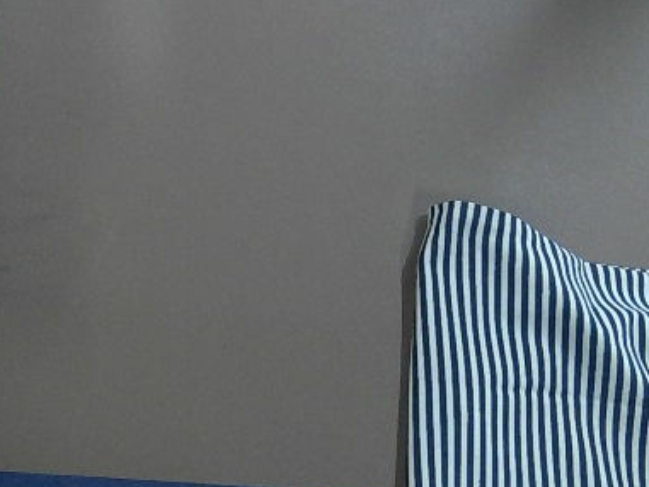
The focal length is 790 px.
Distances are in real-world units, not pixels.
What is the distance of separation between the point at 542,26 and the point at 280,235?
19.6 centimetres

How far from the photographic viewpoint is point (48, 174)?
0.368 meters

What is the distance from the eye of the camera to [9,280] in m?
0.349

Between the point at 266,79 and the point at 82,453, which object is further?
the point at 266,79

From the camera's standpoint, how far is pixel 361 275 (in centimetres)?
38.4

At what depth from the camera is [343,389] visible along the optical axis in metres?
0.364

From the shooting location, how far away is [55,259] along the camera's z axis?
356mm

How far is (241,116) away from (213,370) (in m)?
0.129

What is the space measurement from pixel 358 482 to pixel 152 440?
9.3 cm

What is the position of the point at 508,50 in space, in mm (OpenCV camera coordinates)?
(100, -105, 441)

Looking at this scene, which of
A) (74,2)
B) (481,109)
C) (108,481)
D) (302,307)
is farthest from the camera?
(481,109)

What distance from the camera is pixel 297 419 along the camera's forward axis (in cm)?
35.5

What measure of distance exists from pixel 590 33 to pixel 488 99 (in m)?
0.078

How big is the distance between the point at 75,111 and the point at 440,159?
18.4cm

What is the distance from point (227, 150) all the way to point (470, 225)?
12.5cm

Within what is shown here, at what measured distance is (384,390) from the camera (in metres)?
0.368

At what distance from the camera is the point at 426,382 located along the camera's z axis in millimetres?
372

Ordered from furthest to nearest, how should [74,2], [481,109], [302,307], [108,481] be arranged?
[481,109]
[74,2]
[302,307]
[108,481]

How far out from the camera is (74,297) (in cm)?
35.3

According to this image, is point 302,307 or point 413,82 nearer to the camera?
point 302,307

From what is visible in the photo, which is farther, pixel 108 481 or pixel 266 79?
pixel 266 79

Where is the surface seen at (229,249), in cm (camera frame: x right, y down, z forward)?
(-4.5, 0.3, 37.4)

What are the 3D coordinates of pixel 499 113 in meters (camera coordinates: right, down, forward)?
(0.092, -0.069, 0.427)
